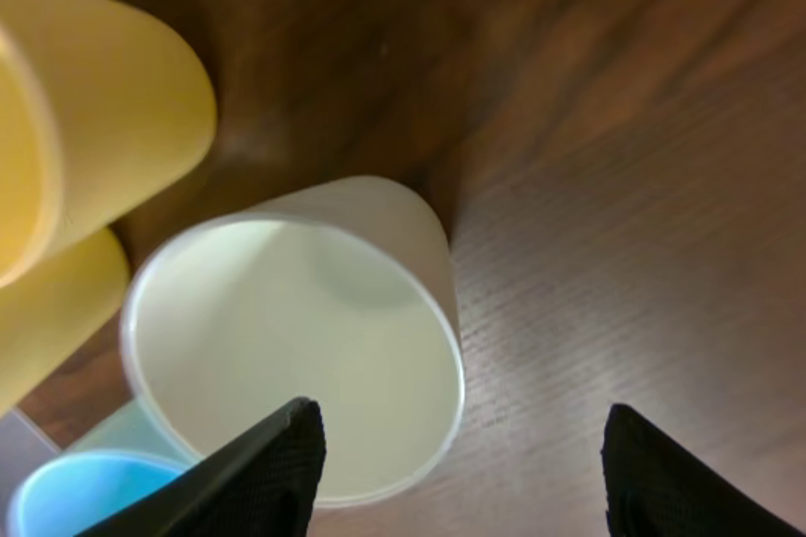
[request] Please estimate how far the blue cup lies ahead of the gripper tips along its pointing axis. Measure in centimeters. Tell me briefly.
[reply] About 2.5cm along the axis.
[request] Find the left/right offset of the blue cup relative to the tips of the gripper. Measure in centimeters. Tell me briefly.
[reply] Approximately 10.3cm left.
